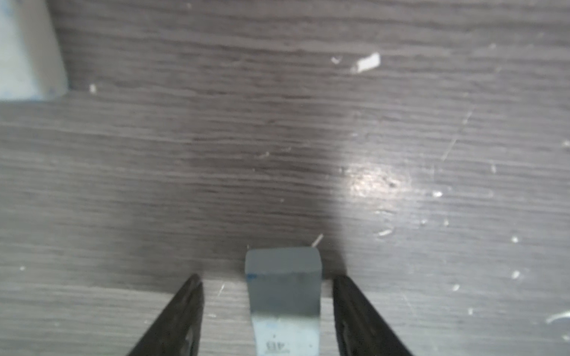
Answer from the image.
Q1. How far from the camera would you say the grey eraser at (282,300) is, in inches?
A1. 3.5 inches.

Q2. How far from the camera would you say point (361,322) is, in inches?
A2. 3.0 inches.

Q3. How far from the camera would you say point (398,31) is, in inches?
A3. 2.3 inches.

Q4. How far from the camera would you say point (232,351) is, in inches?
A4. 4.5 inches.

Q5. How far from the camera would you say point (274,140) is, in inches?
A5. 2.8 inches.

Q6. How far from the camera would you say point (509,294) is, in inches?
A6. 4.3 inches.

